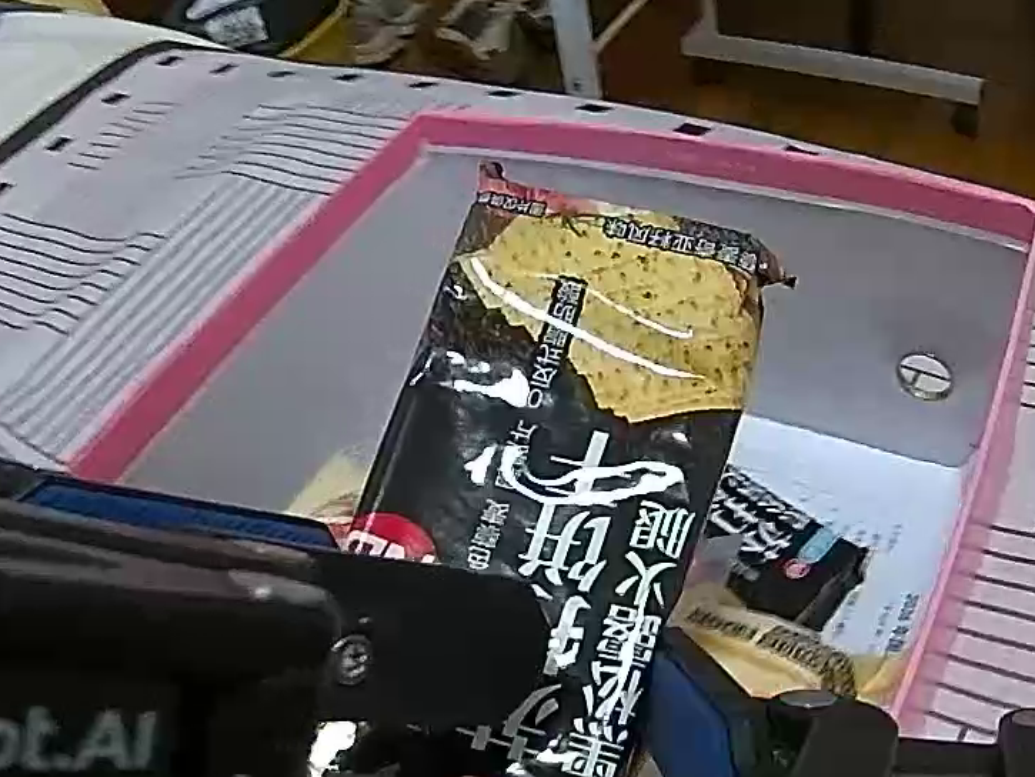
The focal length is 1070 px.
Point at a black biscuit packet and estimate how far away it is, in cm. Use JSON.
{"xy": [581, 370], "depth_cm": 15.3}
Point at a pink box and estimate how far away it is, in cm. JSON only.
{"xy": [289, 376], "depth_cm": 32.7}
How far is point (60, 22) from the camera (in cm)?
78.2
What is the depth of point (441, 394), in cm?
15.4
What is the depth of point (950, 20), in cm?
129.0
